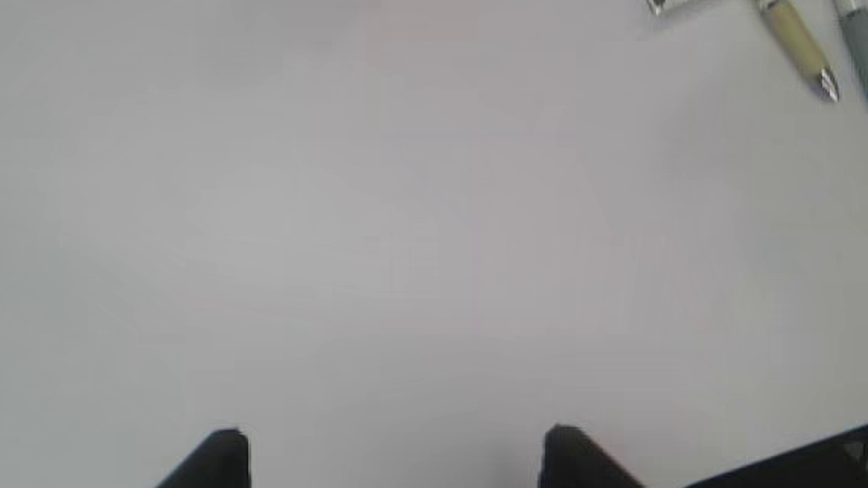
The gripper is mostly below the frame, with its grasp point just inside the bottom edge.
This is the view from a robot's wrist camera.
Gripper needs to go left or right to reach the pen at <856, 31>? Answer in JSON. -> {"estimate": "right"}
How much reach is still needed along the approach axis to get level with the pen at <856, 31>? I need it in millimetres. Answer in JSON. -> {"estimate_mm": 275}
